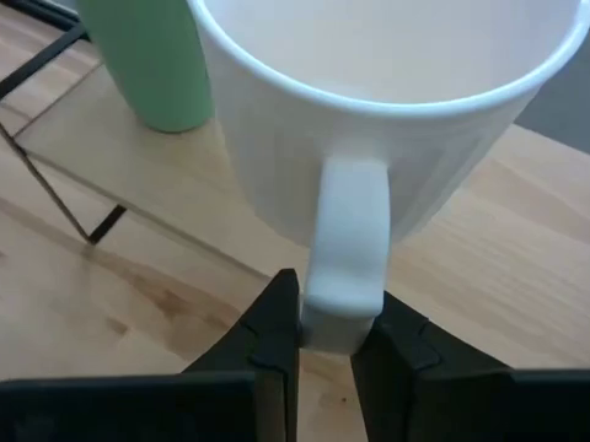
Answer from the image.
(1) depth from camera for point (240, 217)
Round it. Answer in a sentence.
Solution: The picture puts point (240, 217) at a depth of 10 inches.
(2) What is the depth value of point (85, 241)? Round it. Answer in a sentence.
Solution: In this image, the depth of point (85, 241) is roughly 15 inches.
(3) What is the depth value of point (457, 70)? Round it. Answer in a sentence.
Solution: The camera is separated from point (457, 70) by 5 inches.
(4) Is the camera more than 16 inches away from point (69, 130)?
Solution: no
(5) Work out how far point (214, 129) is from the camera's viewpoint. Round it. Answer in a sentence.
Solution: The scene depth at point (214, 129) is 11 inches.
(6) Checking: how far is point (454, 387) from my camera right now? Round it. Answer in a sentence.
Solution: The estimated depth of point (454, 387) from the camera is 2 inches.
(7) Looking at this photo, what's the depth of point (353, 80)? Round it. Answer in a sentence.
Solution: Along the camera's viewing axis, point (353, 80) is 5 inches out.
